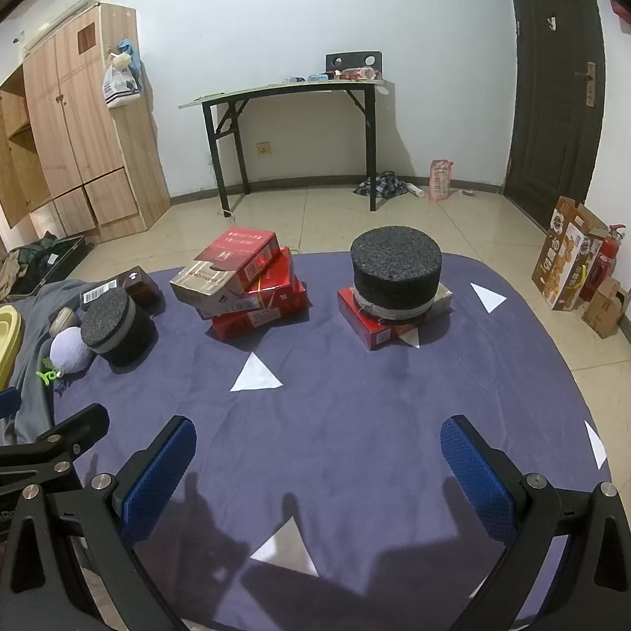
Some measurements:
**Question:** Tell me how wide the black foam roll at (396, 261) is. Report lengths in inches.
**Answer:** about 2.5 in

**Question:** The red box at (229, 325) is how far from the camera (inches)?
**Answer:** about 10.4 in

